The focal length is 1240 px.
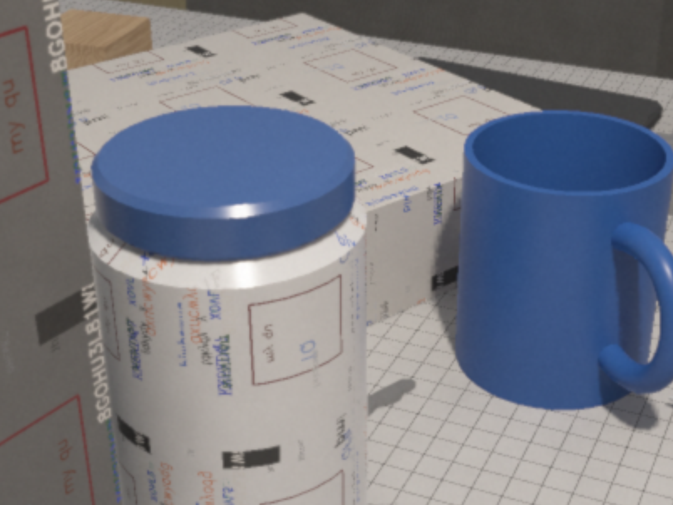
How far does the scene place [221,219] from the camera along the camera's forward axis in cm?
30.1

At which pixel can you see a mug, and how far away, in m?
(568, 261), 0.411 m

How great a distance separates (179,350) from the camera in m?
0.317

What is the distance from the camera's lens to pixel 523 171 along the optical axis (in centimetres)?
46.9

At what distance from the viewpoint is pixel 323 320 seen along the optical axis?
12.73 inches

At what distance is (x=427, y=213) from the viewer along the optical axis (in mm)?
487

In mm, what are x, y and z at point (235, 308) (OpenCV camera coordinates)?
(-25, 14, 310)

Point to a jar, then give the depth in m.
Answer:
(233, 341), 0.314 m

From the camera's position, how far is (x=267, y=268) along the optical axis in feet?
1.016

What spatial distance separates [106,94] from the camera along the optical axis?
1.872 feet

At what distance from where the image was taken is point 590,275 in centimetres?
41.3
